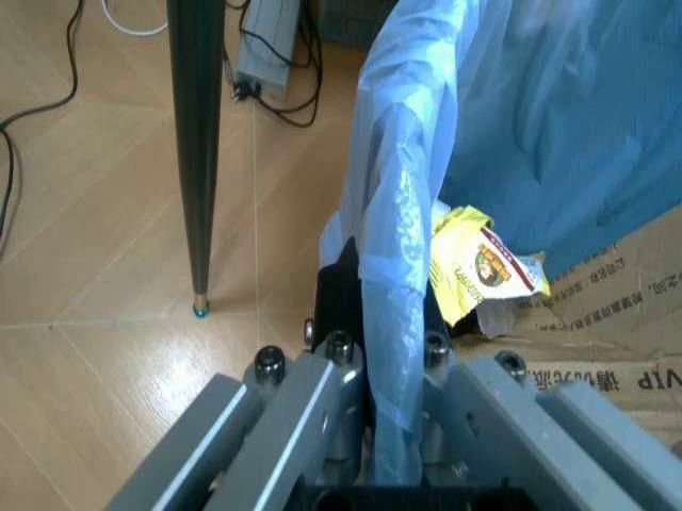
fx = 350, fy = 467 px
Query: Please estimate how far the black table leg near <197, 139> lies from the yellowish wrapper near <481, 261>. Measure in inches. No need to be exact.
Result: It comes to 12 in.
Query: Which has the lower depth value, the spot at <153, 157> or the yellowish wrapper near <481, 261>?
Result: The yellowish wrapper near <481, 261> is nearer the lens.
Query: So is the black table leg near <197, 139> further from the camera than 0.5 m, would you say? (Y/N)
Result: N
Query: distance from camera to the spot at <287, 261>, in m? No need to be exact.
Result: I'd say 0.80 m.
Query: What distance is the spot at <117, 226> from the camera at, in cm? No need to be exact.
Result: The spot at <117, 226> sits about 73 cm away.
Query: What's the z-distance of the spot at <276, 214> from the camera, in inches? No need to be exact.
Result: About 33 in from the camera.
